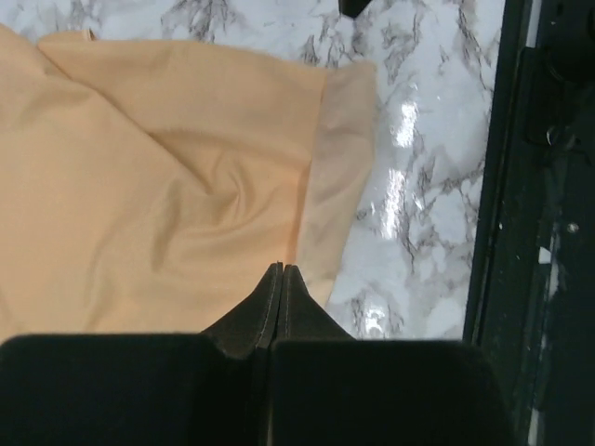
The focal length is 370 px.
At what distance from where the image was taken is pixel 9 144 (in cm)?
37.3

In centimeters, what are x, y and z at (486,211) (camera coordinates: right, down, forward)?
(19.8, -1.7, 38.4)

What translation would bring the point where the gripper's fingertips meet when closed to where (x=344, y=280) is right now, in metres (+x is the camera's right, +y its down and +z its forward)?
(0.052, 0.035, 0.222)

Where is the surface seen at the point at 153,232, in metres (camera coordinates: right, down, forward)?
(-0.149, 0.005, 0.369)

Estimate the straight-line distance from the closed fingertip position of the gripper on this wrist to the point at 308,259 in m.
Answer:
0.22

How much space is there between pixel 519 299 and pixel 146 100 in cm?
44.3

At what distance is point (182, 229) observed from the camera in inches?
14.58

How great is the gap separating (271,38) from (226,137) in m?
0.12

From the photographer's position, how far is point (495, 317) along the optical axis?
373mm

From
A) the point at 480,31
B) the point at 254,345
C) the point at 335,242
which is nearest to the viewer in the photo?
the point at 254,345

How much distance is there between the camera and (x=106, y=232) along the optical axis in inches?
14.47

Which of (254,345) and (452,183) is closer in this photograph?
(254,345)

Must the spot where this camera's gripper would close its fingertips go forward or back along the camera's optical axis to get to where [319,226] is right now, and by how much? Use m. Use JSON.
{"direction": "forward", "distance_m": 0.226}

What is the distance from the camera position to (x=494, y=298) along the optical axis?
375mm

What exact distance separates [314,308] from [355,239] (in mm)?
285

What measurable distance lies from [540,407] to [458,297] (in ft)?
0.44

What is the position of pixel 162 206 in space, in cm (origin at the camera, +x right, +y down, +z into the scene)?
(-14.1, -2.1, 37.2)

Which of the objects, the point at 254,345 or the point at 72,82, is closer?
the point at 254,345

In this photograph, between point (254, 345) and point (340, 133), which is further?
point (340, 133)

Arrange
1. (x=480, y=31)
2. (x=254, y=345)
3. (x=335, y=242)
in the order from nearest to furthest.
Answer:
(x=254, y=345)
(x=335, y=242)
(x=480, y=31)

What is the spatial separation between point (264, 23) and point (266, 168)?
0.16 meters

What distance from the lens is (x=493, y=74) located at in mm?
398

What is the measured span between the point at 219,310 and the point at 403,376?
0.35 m

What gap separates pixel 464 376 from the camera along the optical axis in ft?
0.10

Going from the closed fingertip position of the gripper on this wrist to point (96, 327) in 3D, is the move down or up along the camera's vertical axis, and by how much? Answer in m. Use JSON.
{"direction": "down", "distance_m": 0.081}

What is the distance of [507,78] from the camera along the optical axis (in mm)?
399

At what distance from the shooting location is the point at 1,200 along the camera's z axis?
1.204 ft
